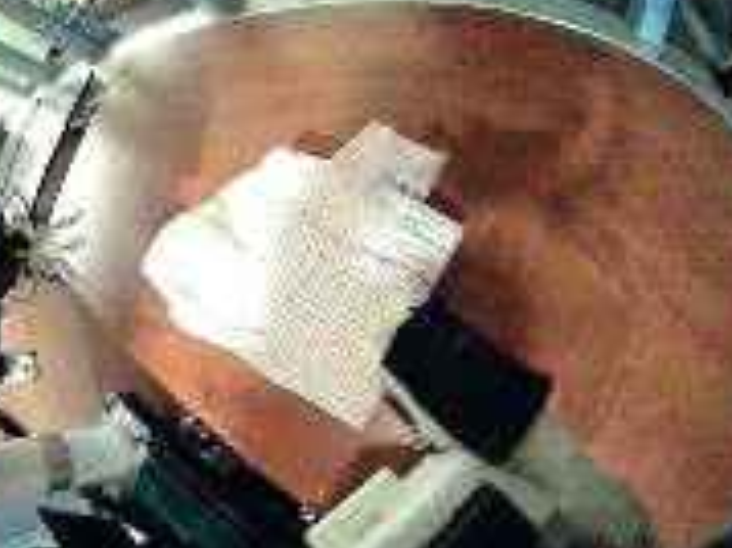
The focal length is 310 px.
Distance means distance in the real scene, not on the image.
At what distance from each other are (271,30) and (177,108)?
0.21 meters

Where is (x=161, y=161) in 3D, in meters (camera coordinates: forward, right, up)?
(0.414, -0.322, 0.195)

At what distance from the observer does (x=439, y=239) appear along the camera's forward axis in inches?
10.34

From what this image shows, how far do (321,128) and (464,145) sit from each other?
160 mm

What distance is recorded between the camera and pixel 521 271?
0.27 metres

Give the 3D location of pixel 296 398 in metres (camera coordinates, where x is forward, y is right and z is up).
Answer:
(0.292, -0.064, -0.126)

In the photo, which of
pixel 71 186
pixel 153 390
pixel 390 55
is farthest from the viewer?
pixel 153 390

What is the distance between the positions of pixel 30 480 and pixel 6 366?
0.24m

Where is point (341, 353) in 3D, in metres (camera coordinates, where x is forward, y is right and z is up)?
(0.253, -0.018, -0.066)

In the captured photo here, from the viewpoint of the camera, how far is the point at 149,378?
3.926 ft

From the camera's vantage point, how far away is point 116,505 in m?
0.34

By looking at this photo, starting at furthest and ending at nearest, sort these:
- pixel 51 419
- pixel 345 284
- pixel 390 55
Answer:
pixel 51 419 → pixel 390 55 → pixel 345 284

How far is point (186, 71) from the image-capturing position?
0.45 m

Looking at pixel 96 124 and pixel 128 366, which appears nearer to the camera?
pixel 96 124

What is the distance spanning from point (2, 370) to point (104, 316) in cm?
27.5

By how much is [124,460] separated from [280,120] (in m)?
0.59

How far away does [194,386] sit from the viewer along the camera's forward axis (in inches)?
12.61

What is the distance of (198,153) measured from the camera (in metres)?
0.39

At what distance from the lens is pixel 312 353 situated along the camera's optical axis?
251 millimetres

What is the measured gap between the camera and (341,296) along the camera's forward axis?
25.4 centimetres

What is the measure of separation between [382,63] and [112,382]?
1.89 metres

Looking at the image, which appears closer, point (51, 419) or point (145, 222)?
point (145, 222)
